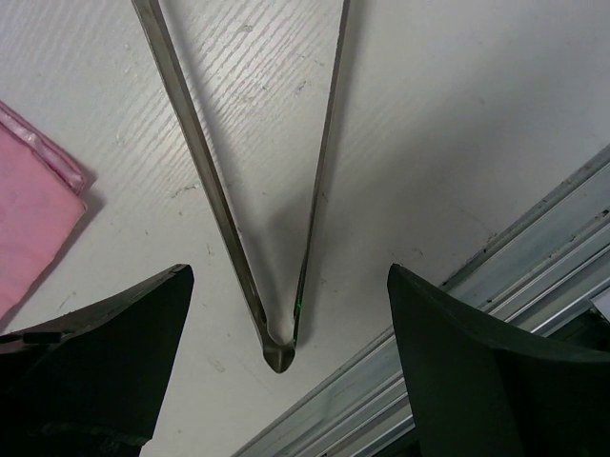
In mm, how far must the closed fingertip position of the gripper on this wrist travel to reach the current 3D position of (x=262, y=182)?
66

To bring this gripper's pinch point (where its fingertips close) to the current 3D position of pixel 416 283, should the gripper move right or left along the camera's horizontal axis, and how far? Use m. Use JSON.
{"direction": "right", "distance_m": 0.043}

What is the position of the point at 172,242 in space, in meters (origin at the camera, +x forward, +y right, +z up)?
(0.211, -0.075, -0.005)

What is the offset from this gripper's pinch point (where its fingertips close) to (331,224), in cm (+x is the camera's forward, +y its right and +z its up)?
(5.2, 2.0, 2.2)

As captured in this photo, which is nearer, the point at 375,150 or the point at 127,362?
the point at 127,362

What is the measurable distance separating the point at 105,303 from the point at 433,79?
164 mm

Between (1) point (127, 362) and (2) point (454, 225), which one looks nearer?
(1) point (127, 362)

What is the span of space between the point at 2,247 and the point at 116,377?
0.178m

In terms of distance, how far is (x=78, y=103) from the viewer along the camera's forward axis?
0.188 metres

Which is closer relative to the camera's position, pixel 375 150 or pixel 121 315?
pixel 121 315

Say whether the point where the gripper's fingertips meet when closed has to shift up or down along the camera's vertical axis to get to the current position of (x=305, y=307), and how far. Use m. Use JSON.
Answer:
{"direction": "down", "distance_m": 0.027}

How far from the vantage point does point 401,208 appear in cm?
19.6

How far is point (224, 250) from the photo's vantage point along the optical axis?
21.1 cm

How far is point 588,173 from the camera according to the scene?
0.185 m

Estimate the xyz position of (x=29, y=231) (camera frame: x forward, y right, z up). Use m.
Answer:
(0.207, -0.155, 0.001)

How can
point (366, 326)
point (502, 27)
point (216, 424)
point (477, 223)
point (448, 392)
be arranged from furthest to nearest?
point (216, 424), point (366, 326), point (477, 223), point (502, 27), point (448, 392)

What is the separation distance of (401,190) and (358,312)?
0.076 metres

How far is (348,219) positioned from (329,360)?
0.093 metres

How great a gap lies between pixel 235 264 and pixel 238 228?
22mm

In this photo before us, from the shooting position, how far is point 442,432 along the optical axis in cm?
9.4

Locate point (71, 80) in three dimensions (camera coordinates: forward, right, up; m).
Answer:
(0.184, -0.117, 0.077)

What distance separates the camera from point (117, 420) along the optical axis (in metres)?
0.093

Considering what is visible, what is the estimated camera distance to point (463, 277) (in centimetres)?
20.9

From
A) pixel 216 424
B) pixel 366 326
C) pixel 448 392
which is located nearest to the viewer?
pixel 448 392

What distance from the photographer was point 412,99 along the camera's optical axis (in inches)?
6.99

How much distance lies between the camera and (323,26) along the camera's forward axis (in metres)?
0.169
